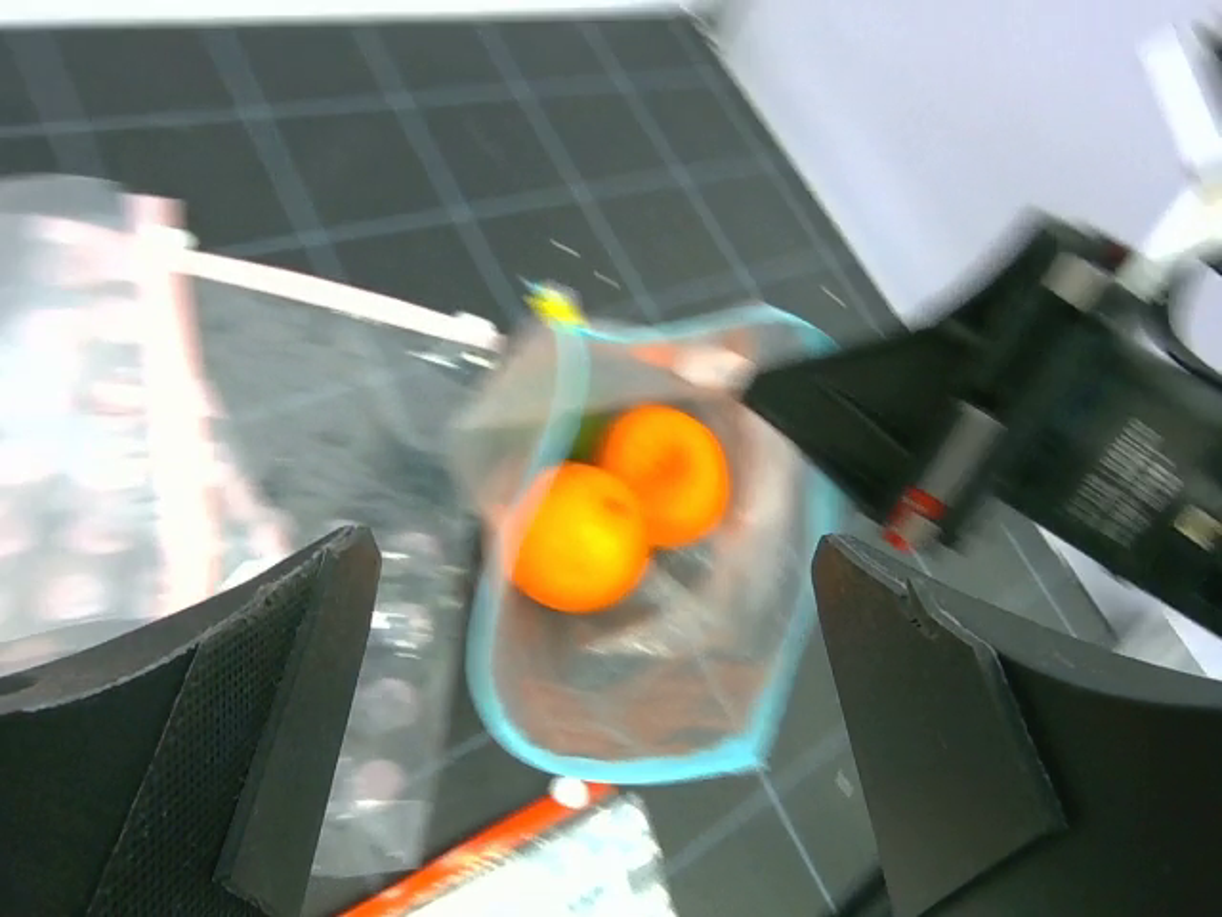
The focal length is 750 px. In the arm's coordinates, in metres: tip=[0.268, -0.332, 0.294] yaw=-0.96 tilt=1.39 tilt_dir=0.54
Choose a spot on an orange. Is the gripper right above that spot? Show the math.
Orange: at (575, 530)
Going straight down, the gripper lands at: (401, 744)
Offset right in the picture ≈ 0.062 m
Offset up in the picture ≈ 0.093 m
Picture right, in the arm's axes = (cos(yaw), sin(yaw)) = (cos(-0.96), sin(-0.96)) = (0.574, -0.819)
Picture up, in the arm's axes = (-sin(yaw), cos(yaw)) = (0.819, 0.574)
Move = offset right × picture right + offset up × picture up = 0.062 × (0.574, -0.819) + 0.093 × (0.819, 0.574) = (0.112, 0.003) m
Target = tip + move = (0.268, -0.332) + (0.112, 0.003) = (0.380, -0.329) m
Distance to move = √(0.112² + 0.003²) = 0.112 m
Lined up (within 0.02 m)? 0.112 ≥ 0.02, so no
